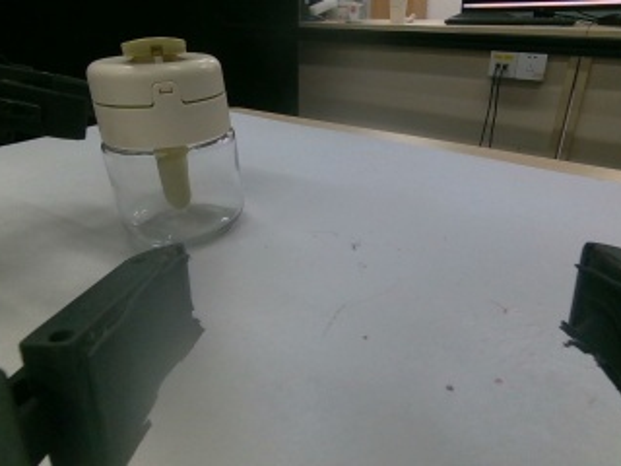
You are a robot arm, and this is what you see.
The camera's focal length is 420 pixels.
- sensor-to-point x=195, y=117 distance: 257 millimetres
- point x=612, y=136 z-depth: 1248 millimetres
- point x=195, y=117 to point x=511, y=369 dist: 218 millimetres
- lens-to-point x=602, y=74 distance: 1203 millimetres
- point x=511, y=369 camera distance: 181 millimetres
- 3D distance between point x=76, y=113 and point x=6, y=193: 220 millimetres
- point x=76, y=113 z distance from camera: 225 millimetres
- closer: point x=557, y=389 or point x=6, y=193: point x=557, y=389
